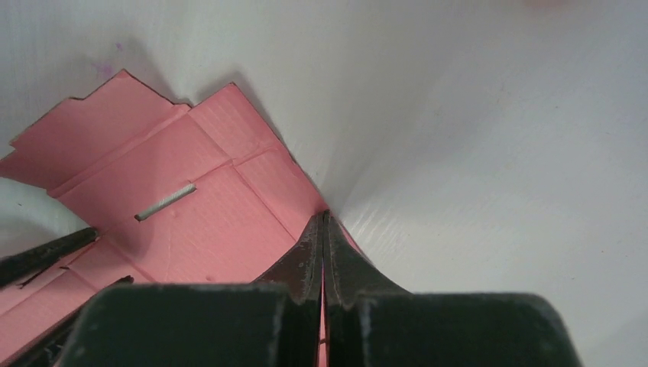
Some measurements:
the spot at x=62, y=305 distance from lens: 18cm
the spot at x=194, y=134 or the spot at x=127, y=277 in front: the spot at x=194, y=134
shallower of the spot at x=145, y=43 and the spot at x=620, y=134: the spot at x=145, y=43
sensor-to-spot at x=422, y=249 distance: 17cm
